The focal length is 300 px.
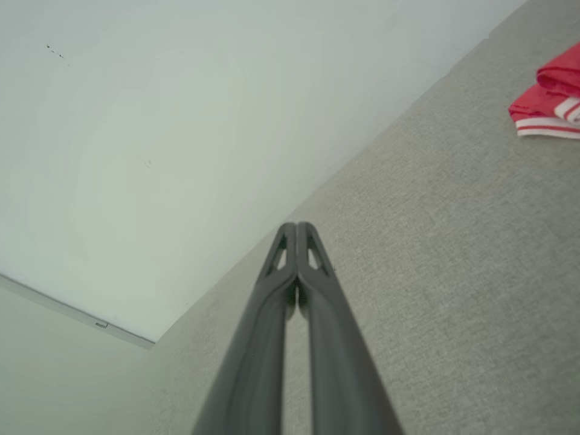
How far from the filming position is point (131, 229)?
0.810m

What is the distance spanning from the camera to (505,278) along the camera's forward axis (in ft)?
0.554

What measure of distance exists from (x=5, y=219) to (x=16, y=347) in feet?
1.269

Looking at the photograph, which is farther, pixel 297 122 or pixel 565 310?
pixel 297 122

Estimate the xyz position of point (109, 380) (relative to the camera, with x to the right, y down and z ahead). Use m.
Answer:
(-0.601, 0.545, 0.971)

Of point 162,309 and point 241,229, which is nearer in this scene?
point 241,229

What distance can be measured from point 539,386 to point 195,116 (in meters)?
0.663

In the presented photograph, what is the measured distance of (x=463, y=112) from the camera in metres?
0.291

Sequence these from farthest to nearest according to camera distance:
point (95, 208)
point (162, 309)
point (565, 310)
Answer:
point (162, 309)
point (95, 208)
point (565, 310)

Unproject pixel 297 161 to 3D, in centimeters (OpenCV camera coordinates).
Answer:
(1.7, -13.0, 67.6)

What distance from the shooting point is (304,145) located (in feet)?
2.150

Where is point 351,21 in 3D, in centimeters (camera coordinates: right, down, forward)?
(11.1, -35.5, 52.1)

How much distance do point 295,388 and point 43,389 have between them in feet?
3.281

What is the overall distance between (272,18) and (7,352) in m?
1.136

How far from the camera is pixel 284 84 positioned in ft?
1.925

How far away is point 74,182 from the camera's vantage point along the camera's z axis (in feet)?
2.413

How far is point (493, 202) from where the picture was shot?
0.204 m

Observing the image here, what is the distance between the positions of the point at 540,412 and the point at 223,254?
0.779 meters

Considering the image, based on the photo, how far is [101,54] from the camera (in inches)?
22.52

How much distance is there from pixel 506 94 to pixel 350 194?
18.4cm

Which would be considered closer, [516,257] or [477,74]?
[516,257]

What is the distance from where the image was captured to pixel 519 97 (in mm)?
221

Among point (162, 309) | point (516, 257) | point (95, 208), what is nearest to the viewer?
point (516, 257)
